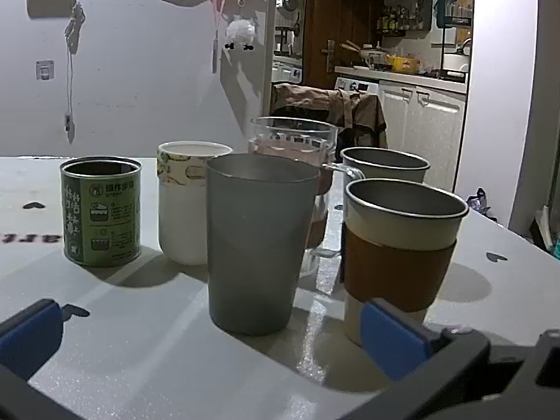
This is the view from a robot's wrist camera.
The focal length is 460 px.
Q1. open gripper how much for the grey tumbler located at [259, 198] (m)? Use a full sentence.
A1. The width of the grey tumbler located at [259, 198] is 0.062 metres.

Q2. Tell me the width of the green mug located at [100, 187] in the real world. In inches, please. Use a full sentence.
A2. Width-wise, the green mug located at [100, 187] comes in at 2.6 inches.

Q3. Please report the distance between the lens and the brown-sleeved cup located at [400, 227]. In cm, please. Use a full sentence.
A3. From where the picture was taken, the brown-sleeved cup located at [400, 227] is about 24.9 centimetres away.

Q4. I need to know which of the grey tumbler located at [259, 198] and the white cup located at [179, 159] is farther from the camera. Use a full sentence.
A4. Looking at the grey tumbler located at [259, 198] and the white cup located at [179, 159], the one further back is the white cup.

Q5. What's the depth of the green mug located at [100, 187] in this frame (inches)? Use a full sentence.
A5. Relative to the camera, the green mug located at [100, 187] sits at a depth of 14.5 inches.

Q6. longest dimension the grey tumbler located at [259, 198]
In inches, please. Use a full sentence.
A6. The real-world length of the grey tumbler located at [259, 198] comes to approximately 4.9 inches.

